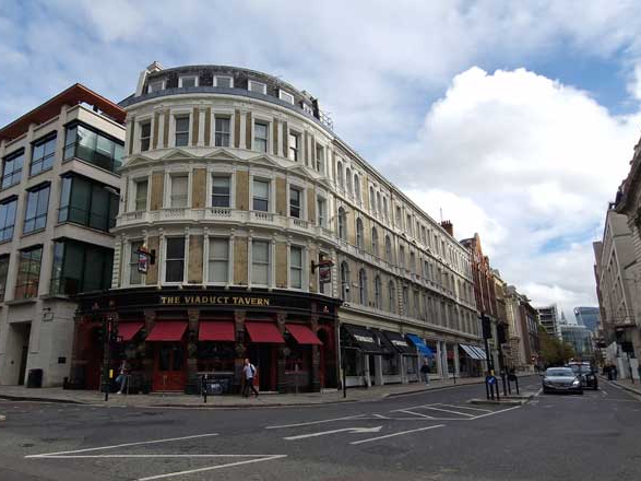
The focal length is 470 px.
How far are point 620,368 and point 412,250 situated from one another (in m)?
35.5

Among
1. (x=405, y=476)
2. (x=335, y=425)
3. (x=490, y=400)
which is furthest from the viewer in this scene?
(x=490, y=400)

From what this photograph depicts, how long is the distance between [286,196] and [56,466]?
21835 mm

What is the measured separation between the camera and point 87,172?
2995cm

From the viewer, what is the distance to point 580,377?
30618 millimetres

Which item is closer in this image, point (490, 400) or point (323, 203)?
point (490, 400)

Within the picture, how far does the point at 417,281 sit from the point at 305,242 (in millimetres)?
19980

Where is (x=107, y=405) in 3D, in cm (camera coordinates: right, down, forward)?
(-823, 635, 1796)

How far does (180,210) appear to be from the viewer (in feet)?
83.3

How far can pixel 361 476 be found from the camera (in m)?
6.36

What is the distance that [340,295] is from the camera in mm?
31100

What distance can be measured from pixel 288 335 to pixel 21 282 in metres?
18.5

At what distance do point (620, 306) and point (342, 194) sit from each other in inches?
2287

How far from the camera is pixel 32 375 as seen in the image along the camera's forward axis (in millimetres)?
26081

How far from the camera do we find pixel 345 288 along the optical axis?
3198cm

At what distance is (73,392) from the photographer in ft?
75.1

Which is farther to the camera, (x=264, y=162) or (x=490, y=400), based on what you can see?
(x=264, y=162)

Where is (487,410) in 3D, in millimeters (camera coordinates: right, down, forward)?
(5669, 5766, 16077)

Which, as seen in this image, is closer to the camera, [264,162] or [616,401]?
[616,401]

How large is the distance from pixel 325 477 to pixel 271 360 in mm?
18910

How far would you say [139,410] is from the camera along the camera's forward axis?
16331 mm

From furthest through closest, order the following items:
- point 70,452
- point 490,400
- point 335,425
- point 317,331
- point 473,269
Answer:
1. point 473,269
2. point 317,331
3. point 490,400
4. point 335,425
5. point 70,452

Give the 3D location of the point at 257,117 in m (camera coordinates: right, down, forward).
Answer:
(-3.81, -7.37, 28.08)
